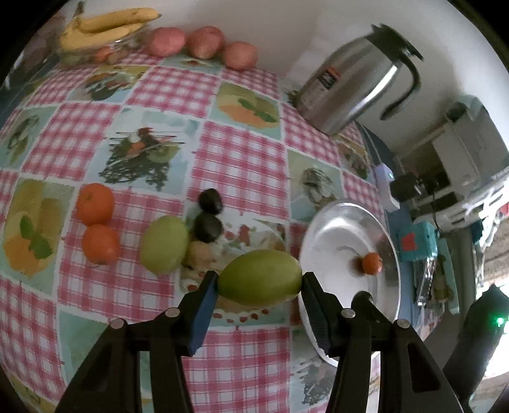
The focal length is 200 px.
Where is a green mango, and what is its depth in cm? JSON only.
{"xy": [259, 277], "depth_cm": 10.2}
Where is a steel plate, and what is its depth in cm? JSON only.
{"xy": [334, 229], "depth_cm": 26.9}
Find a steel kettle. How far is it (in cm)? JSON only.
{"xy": [356, 85], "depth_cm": 24.6}
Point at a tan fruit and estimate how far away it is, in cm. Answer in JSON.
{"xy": [199, 252], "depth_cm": 15.9}
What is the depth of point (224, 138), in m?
0.237
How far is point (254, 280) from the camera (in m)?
0.101
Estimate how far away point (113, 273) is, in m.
0.137
